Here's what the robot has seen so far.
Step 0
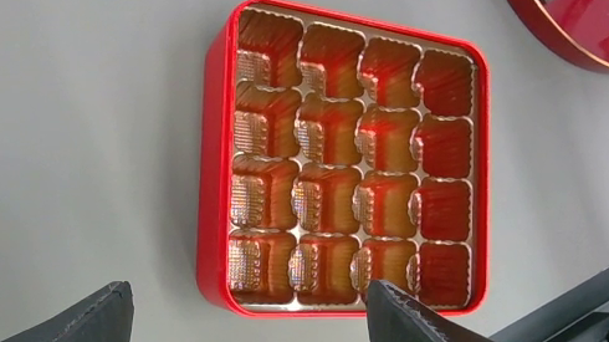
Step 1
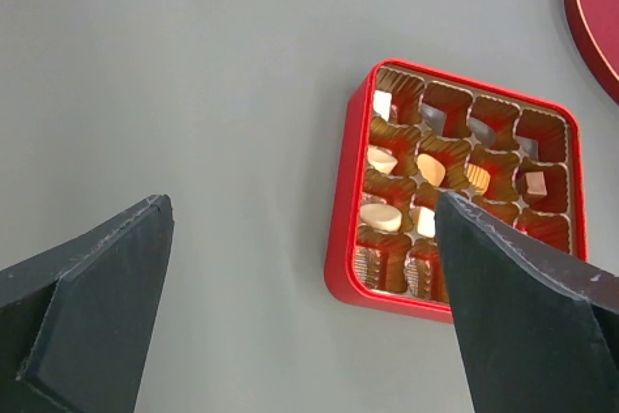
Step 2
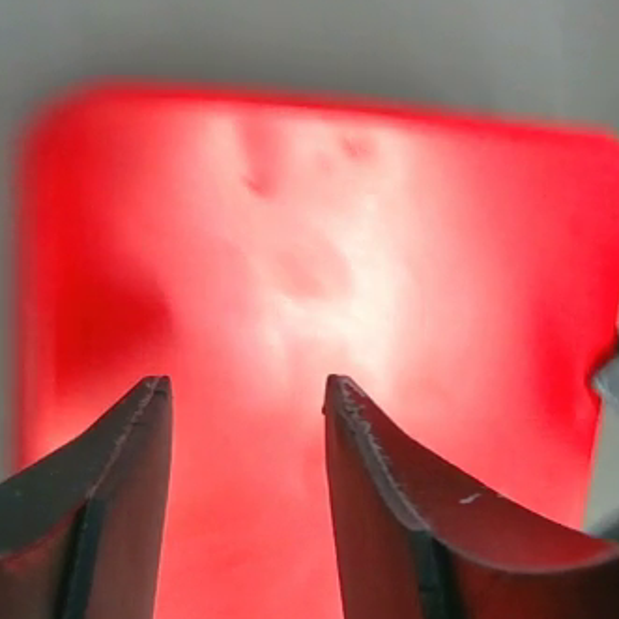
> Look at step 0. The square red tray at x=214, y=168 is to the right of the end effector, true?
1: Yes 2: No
2
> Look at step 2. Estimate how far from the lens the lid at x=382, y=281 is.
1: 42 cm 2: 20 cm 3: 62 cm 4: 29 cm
2
